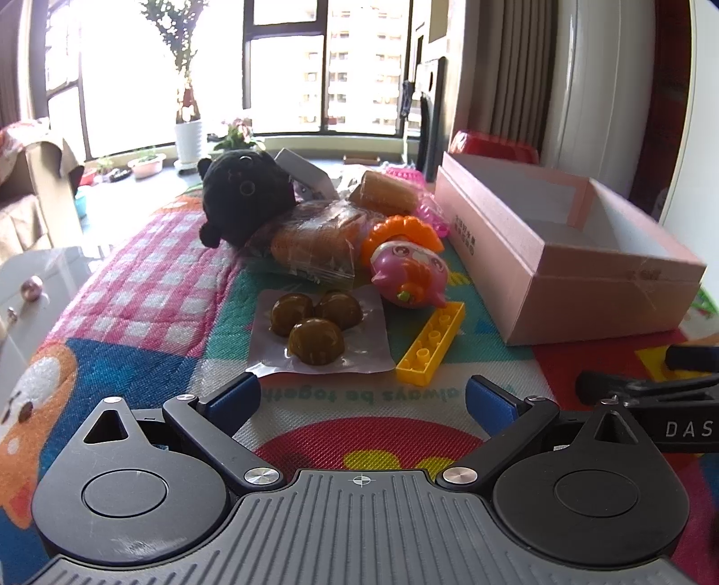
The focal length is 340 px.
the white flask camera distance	No white flask in this image.
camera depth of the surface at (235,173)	0.195 meters.
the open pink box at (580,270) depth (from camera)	0.144 meters.
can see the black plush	True.
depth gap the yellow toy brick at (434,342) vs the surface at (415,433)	0.034 meters.
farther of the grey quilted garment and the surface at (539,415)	Not in frame.
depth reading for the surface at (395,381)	0.159 meters.
